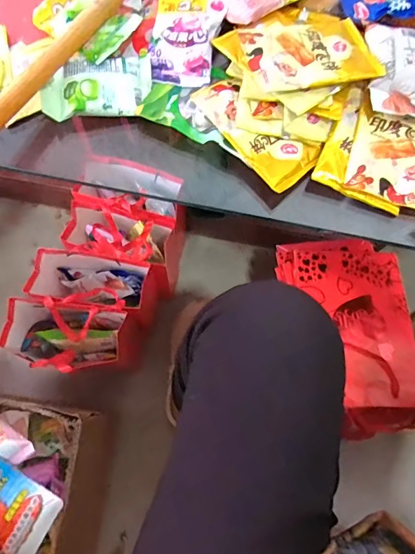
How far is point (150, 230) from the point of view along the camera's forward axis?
696 mm

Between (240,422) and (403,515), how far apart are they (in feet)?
2.097

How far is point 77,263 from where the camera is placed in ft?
2.422

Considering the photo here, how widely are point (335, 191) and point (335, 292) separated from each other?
11.71 inches

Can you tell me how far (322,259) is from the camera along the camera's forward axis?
0.735 metres

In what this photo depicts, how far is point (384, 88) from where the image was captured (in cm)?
46.3

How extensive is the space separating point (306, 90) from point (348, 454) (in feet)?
2.361

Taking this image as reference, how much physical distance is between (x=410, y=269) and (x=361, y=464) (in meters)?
0.443

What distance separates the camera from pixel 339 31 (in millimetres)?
481

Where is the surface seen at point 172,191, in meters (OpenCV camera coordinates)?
(-0.065, -0.156, 0.725)

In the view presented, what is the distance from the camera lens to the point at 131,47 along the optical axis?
1.649 ft

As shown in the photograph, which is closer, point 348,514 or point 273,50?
point 273,50

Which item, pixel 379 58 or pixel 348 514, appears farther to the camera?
pixel 348 514

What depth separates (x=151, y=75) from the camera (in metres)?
0.487

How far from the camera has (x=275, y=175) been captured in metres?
0.438

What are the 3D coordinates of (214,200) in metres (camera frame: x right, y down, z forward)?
(0.012, -0.136, 0.700)

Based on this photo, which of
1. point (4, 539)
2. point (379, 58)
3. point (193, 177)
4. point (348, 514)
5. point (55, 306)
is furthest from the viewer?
point (348, 514)

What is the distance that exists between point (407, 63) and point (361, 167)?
0.142 meters

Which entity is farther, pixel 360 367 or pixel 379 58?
pixel 360 367

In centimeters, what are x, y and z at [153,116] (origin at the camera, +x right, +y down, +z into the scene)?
(-6.3, -18.8, 45.8)

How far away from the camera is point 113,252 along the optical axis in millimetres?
664

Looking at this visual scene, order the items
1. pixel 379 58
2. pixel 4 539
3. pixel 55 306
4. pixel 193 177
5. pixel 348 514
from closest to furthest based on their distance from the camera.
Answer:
pixel 4 539 → pixel 379 58 → pixel 55 306 → pixel 193 177 → pixel 348 514

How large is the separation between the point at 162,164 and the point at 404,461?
2.432 feet
